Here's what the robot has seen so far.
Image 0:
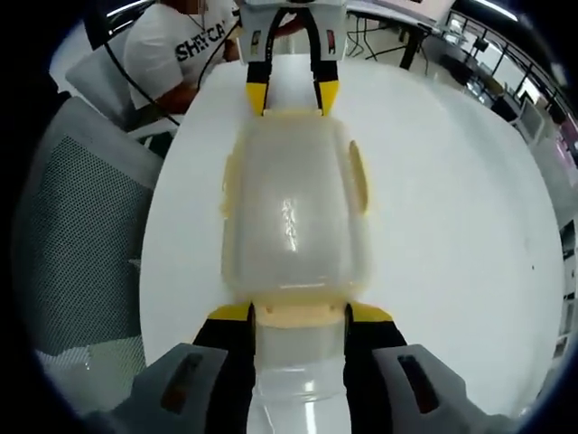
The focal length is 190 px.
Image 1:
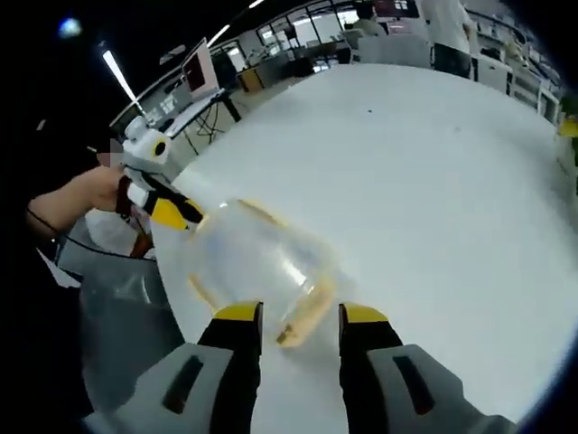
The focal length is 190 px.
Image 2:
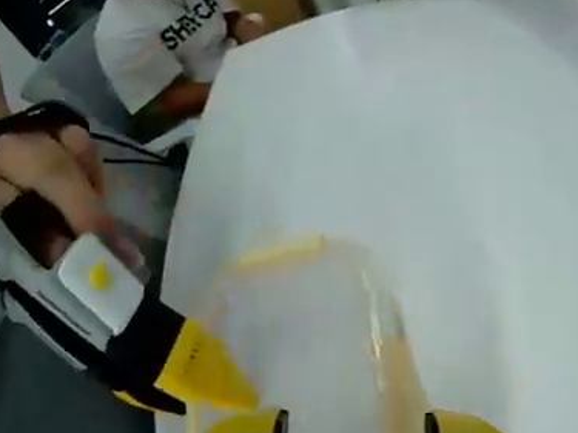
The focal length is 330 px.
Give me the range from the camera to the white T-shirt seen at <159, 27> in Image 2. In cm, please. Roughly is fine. 56cm
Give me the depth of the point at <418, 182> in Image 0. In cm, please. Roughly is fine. 18cm
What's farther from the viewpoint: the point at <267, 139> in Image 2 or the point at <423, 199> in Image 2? the point at <267, 139> in Image 2
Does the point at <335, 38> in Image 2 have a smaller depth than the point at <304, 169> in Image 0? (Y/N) N
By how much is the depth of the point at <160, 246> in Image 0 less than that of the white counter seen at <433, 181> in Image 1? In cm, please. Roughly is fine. 8cm
